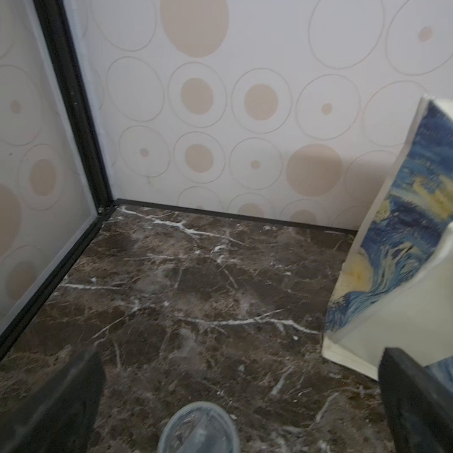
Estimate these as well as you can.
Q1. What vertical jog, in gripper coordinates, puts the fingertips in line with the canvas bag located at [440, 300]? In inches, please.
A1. 2.1 inches down.

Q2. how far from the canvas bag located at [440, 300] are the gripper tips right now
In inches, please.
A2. ~6.6 inches.

